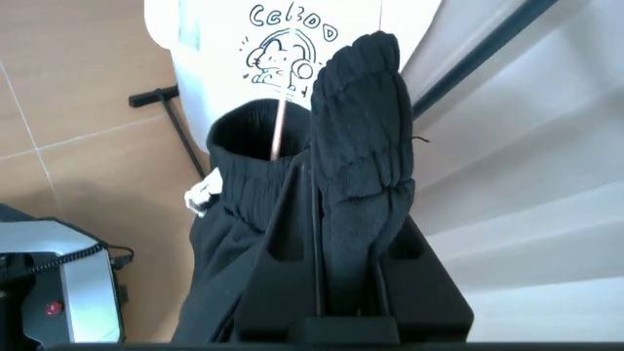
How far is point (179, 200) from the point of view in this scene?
3.736ft

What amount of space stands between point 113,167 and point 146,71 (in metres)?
0.426

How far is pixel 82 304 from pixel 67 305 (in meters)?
0.028

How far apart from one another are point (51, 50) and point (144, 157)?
1.721ft

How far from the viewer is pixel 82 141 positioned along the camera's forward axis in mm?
1075

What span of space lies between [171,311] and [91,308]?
30.4cm

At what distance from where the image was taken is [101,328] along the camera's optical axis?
2.444 ft

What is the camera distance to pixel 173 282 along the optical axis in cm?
103.9

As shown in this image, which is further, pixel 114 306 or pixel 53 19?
pixel 53 19

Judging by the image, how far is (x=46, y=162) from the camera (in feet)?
3.306

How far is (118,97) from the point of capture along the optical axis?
1.176 m

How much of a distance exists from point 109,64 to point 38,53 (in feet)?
0.722

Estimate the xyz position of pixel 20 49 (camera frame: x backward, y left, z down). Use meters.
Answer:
(-1.093, 1.021, -0.448)

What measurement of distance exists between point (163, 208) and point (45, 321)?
1.539 ft

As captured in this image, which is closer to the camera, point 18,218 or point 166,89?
point 18,218

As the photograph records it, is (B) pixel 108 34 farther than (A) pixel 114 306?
Yes

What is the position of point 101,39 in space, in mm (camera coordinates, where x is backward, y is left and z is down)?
(-1227, 824, -541)

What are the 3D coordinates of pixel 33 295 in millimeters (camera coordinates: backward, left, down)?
(-709, 635, 277)

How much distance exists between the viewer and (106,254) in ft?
2.578

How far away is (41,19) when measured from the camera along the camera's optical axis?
116.2 cm

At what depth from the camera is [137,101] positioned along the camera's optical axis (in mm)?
1195
